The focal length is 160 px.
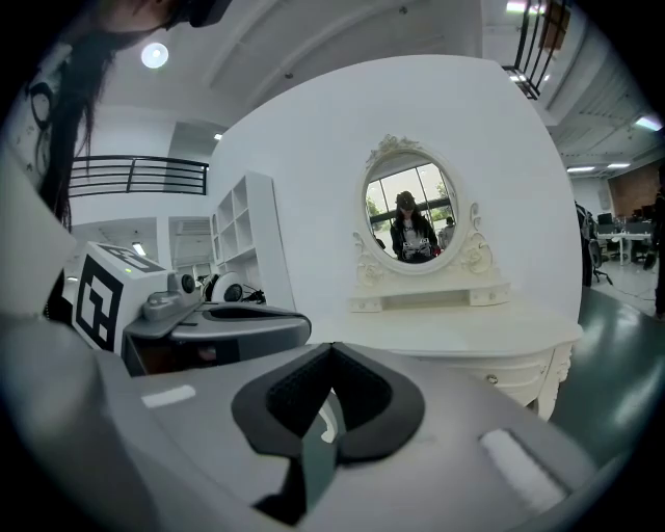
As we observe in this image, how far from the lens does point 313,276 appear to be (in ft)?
3.588

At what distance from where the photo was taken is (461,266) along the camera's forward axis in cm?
57.6

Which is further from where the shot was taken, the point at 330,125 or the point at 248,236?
the point at 248,236

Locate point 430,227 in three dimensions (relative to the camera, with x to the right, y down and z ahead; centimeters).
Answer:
(46.5, -17.2, 65.7)

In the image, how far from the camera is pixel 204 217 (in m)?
2.499

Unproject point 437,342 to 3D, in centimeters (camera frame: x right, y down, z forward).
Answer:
(33.7, 25.1, 41.1)

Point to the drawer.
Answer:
(510, 372)

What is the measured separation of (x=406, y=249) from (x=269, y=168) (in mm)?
1349

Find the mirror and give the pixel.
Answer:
(413, 212)

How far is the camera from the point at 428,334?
46.1cm

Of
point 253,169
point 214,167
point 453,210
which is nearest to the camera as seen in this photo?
point 453,210

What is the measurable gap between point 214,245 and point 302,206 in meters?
1.280

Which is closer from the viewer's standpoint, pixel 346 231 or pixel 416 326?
pixel 416 326

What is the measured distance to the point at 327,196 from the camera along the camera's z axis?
0.933 metres

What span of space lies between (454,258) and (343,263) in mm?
582

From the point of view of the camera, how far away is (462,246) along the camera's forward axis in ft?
1.846

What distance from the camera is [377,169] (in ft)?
2.428

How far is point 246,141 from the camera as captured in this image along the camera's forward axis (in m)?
1.498

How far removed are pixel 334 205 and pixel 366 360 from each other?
92.9 cm
